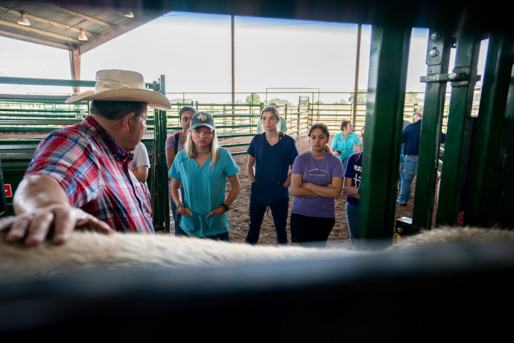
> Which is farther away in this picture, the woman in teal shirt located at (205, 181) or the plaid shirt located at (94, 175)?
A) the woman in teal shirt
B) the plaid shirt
A
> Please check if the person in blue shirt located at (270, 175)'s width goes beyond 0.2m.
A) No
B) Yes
B
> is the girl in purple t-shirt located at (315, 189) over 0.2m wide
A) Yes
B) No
A
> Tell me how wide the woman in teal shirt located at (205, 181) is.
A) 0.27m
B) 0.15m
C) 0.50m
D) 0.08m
C
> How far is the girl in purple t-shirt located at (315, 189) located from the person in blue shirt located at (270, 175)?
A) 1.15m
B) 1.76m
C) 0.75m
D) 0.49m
D
